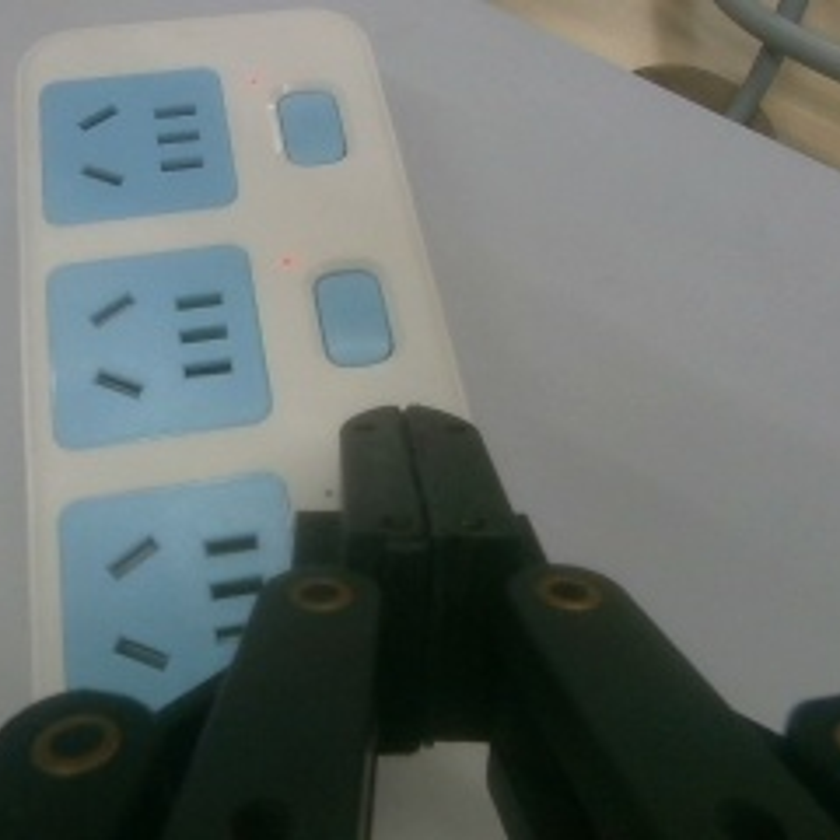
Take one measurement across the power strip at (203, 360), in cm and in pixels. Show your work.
Actual span ≈ 6.9 cm
Opposite edges: (26, 367), (450, 352)
Apparent span = √((450 − 26)² + (367 − 352)²) = 424 px
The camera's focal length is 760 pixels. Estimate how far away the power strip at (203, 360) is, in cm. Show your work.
Depth = focal length × actual span / apparent span = 760 × 6.9 / 424 = 12.4 cm
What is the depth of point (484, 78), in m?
0.191
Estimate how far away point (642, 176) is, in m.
0.182
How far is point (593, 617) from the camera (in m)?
0.068
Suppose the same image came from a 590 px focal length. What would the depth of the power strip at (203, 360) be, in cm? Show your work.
Depth = focal length × actual span / apparent span = 590 × 6.9 / 424 = 9.6 cm
